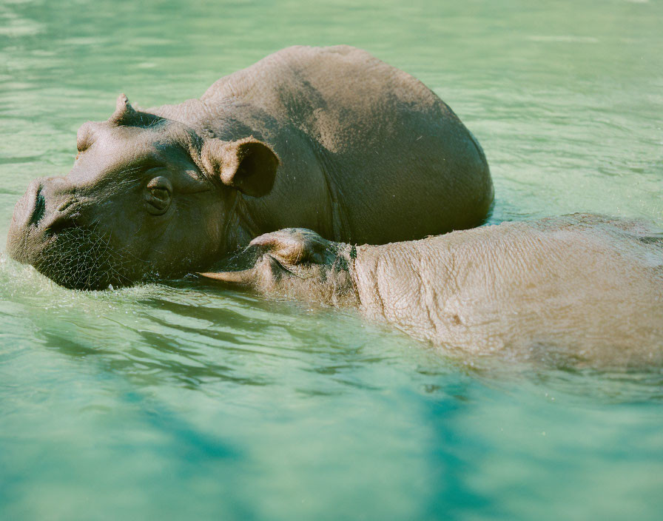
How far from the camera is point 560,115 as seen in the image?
30.5ft

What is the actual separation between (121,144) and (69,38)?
9585 mm

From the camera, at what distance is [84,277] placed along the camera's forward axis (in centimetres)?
453

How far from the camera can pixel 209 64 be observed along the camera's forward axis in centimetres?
1148

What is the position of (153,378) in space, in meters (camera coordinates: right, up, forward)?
(-0.78, -0.52, 3.77)

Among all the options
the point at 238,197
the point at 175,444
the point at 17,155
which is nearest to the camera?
the point at 175,444

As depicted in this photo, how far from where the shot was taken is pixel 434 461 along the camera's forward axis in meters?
3.19

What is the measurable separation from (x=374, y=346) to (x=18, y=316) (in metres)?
1.83

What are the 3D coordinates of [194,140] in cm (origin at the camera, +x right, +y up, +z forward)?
(-76, 67, 484)

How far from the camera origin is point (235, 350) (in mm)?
4090

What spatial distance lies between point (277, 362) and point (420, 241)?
3.91ft

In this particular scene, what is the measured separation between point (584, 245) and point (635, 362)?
2.43ft

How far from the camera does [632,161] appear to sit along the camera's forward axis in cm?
778

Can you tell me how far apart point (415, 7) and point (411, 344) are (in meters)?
13.6

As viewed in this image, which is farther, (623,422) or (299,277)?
(299,277)

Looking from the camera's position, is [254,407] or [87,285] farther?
[87,285]

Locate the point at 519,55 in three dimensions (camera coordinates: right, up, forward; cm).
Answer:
(271, 294, 1243)

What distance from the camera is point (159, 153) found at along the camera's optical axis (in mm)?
4672

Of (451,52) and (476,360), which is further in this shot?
(451,52)

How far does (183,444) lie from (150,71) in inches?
337

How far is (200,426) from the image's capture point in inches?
133

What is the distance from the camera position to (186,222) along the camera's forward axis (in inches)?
186

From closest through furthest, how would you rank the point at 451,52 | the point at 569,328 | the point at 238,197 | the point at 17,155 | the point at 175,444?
the point at 175,444 → the point at 569,328 → the point at 238,197 → the point at 17,155 → the point at 451,52
